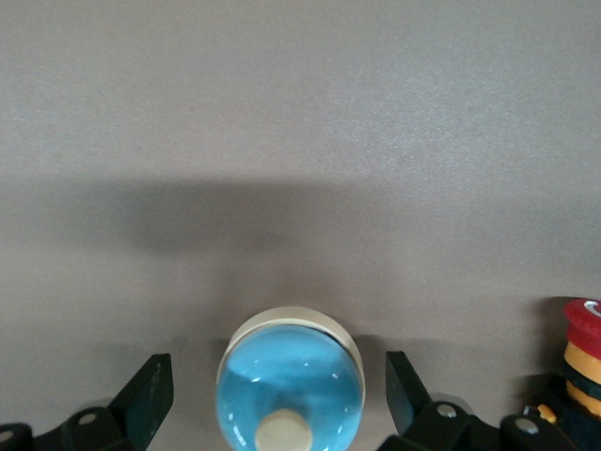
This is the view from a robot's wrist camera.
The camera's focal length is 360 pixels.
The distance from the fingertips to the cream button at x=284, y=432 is 0.05 metres.
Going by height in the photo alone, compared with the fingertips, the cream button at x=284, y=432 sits lower.
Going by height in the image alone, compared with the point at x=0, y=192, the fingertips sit lower.
